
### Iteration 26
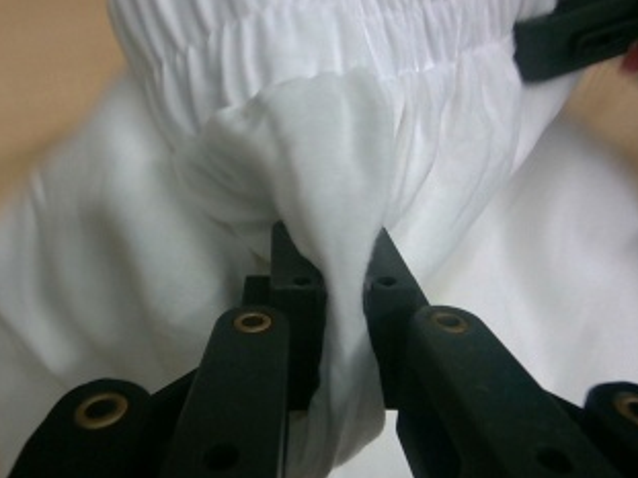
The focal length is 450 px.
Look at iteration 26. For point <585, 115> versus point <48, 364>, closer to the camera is point <48, 364>.

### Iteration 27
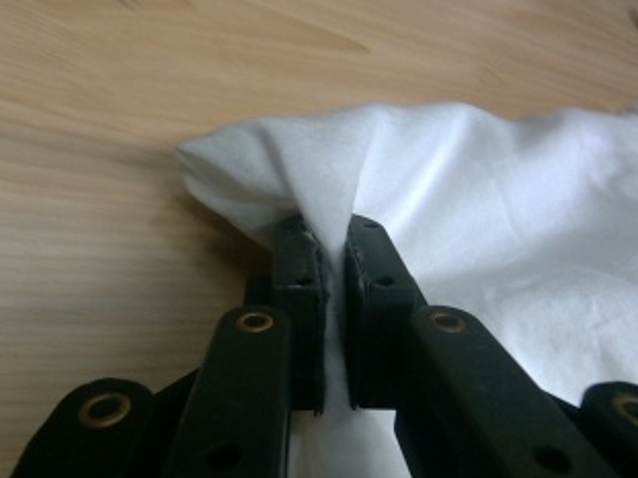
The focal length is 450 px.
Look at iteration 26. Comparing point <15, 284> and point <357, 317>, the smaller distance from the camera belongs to point <357, 317>.
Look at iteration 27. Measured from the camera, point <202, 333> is 4.1 inches away.
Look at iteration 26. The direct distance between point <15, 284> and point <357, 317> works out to 4.1 inches.
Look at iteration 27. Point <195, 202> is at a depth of 4.2 inches.
